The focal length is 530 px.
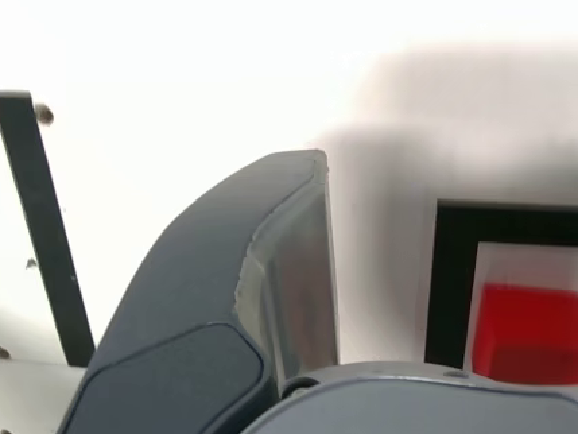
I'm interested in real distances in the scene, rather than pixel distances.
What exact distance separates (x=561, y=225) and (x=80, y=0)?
208 millimetres

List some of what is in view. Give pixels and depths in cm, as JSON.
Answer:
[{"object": "strip", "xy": [41, 223], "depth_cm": 25.6}]

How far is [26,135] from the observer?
0.237 meters

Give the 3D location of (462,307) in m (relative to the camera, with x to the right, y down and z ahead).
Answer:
(0.076, 0.040, 0.227)

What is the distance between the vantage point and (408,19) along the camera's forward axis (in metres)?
0.182

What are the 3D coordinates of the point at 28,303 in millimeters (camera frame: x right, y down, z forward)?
(-134, 45, 281)

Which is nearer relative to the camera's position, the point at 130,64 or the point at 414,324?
the point at 130,64

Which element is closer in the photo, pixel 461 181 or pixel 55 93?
pixel 461 181

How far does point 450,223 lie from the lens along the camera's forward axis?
0.212m

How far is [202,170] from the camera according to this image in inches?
8.89

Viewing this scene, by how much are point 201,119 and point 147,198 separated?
0.047 meters

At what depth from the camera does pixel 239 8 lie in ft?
0.636

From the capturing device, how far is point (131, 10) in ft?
0.666

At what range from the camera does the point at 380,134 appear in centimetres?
20.2

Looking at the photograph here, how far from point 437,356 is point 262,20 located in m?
0.165

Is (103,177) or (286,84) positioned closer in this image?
(286,84)

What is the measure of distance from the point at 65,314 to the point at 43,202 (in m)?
0.063

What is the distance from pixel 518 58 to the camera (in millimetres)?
180
